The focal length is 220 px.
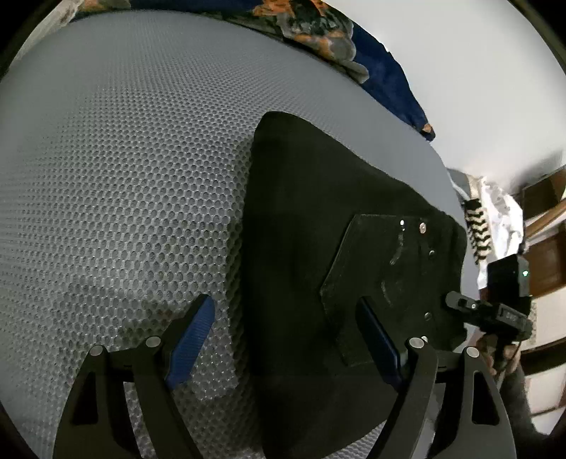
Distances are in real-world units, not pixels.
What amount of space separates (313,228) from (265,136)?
8.2 cm

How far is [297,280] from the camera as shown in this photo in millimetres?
133

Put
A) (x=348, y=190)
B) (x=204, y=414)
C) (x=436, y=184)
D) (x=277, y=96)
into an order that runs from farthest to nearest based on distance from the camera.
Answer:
(x=436, y=184) → (x=277, y=96) → (x=348, y=190) → (x=204, y=414)

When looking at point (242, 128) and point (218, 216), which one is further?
point (242, 128)

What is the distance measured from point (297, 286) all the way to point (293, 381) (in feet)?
0.200

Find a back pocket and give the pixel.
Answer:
(389, 275)

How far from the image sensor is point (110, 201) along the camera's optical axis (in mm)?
108

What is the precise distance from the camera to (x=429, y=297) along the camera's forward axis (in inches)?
7.06

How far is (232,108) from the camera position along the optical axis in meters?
0.179

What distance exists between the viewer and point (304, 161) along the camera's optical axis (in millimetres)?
153

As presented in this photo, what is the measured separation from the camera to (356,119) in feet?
1.010

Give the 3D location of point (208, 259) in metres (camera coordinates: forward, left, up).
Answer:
(0.133, 0.048, -0.013)

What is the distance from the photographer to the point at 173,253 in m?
0.121

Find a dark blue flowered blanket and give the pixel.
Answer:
(318, 31)

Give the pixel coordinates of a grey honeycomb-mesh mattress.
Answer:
(123, 176)

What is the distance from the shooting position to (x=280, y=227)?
0.138 meters

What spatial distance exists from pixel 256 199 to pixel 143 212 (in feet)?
0.251

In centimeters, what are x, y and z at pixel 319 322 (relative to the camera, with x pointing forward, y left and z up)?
(13.0, -2.3, -5.3)

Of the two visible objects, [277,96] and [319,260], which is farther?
[277,96]

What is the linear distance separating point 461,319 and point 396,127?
428 millimetres
